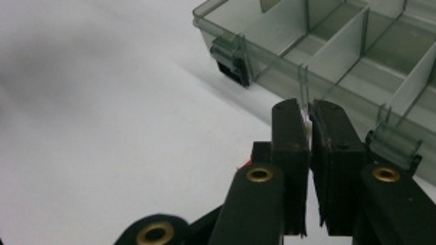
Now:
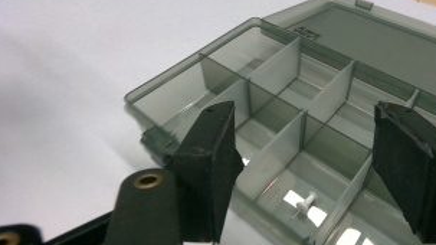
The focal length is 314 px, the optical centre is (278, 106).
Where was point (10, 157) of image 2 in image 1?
[97, 81]
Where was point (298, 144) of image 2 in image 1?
[359, 50]
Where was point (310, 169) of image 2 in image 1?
[372, 72]
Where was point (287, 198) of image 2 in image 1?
hidden
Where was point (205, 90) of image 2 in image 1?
[261, 12]
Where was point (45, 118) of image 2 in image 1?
[119, 50]
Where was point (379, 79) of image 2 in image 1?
out of view
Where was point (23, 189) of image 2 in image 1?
[112, 104]
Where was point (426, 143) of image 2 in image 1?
on the gripper
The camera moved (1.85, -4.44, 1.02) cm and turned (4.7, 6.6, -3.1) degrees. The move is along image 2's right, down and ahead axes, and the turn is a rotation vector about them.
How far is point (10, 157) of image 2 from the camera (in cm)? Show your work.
Match in image 1: (97, 81)
Lens distortion: small
Without the rotation = (97, 81) rotated by (-4.7, -6.6, 3.1) degrees = (47, 94)
Disparity in y = 94 - 157 = -63 px
Pixels from centre = 94 - 106 = -12 px
Depth = (focal length * move down - pixels from centre * move ahead) / disparity = (314 * (-4.44) - (-12) * 1.02) / (-63) = (-1394.16 - (-12.24)) / (-63) = -1381.92 / (-63) = 21.9 cm
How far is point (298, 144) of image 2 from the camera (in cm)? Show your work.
Match in image 1: (359, 50)
Lens distortion: small
Without the rotation = (359, 50) rotated by (-4.7, -6.6, 3.1) degrees = (323, 81)
Disparity in y = 81 - 144 = -63 px
Pixels from centre = 81 - 106 = -25 px
Depth = (focal length * move down - pixels from centre * move ahead) / disparity = (314 * (-4.44) - (-25) * 1.02) / (-63) = (-1394.16 - (-25.5)) / (-63) = -1368.66 / (-63) = 21.7 cm
